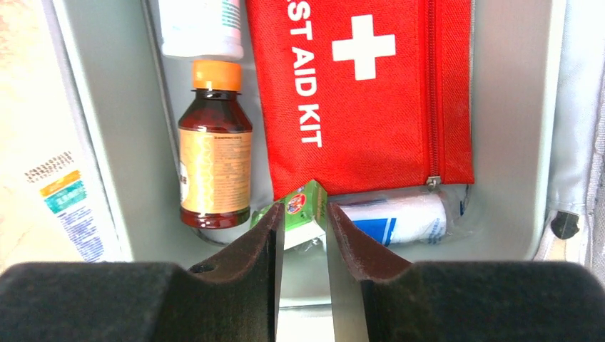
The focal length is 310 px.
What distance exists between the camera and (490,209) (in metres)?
0.19

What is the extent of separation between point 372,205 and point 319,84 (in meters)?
0.08

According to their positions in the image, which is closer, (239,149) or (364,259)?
(364,259)

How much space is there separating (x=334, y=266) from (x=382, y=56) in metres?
0.13

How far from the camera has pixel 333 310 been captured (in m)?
0.12

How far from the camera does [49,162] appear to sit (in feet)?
0.74

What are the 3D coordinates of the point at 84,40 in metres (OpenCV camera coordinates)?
(-0.104, -0.063, 0.142)

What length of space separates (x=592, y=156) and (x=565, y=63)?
42 millimetres

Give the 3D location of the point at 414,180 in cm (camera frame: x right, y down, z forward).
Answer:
(6.9, 0.3, 20.1)

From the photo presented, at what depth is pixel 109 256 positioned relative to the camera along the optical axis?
0.521ft

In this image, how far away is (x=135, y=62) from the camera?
17.8 centimetres

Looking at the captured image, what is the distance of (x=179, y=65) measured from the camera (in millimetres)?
205

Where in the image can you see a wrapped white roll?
[399, 218]

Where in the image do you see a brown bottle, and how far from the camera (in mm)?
(214, 171), 179 mm

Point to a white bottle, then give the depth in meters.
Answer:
(200,25), 0.159 meters

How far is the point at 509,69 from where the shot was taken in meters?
0.16

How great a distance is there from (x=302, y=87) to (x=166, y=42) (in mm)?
79

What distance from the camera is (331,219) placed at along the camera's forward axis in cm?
12.2

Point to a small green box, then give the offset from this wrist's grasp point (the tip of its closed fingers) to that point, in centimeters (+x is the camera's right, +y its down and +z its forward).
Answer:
(303, 203), offset (-0.1, 0.2, 4.2)

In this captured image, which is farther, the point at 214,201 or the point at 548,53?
the point at 214,201

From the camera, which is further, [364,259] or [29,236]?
[29,236]
